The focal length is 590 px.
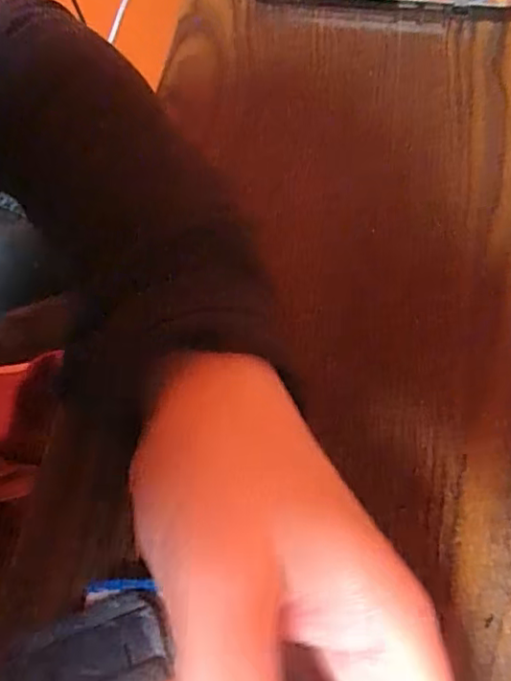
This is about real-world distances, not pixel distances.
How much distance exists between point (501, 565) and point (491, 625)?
0.018m

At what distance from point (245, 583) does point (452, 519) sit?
107mm

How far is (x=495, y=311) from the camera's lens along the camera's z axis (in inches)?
8.86

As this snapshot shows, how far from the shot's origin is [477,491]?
0.201 metres

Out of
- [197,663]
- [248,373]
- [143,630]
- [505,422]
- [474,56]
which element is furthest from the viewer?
[474,56]

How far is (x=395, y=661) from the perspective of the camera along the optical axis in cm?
11.8

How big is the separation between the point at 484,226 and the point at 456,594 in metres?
0.143

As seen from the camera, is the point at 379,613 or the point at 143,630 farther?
the point at 143,630

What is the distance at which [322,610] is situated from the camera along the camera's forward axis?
4.88 inches

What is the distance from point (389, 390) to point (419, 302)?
0.040 metres

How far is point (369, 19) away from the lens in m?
0.291

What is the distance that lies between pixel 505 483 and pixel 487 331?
57mm

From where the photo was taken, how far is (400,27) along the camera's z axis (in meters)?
0.288

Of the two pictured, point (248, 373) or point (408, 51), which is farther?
point (408, 51)

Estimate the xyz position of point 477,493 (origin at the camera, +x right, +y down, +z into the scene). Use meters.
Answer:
(0.076, 0.052, 0.201)

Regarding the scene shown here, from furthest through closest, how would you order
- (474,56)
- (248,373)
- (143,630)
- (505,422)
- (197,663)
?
(474,56) → (505,422) → (143,630) → (248,373) → (197,663)

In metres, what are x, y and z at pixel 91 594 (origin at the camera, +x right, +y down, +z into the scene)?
(-0.049, 0.077, 0.194)

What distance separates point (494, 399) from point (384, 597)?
11.2 cm

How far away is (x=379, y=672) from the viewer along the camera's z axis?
119 millimetres

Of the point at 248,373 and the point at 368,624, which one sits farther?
the point at 248,373

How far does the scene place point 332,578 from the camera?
0.125 m

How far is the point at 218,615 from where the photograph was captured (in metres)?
0.114

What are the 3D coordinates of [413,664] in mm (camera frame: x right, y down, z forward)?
(31, 62, 118)
